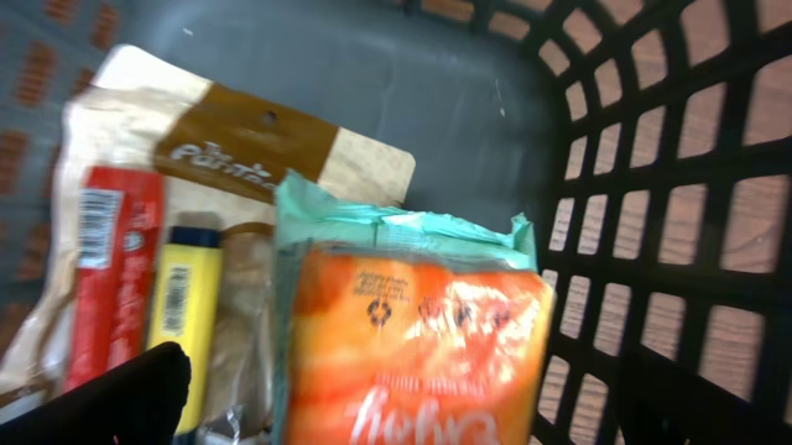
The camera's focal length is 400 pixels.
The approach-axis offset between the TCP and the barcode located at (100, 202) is 82 mm.
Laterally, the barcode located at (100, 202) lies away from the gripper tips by 123 mm left.
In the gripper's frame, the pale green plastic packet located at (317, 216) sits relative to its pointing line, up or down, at 26 mm up.
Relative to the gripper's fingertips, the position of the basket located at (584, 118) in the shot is higher.
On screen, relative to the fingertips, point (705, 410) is lower.
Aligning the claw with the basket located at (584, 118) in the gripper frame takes 92 mm right and 33 mm up.
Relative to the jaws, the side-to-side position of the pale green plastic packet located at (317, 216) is 21 mm left.
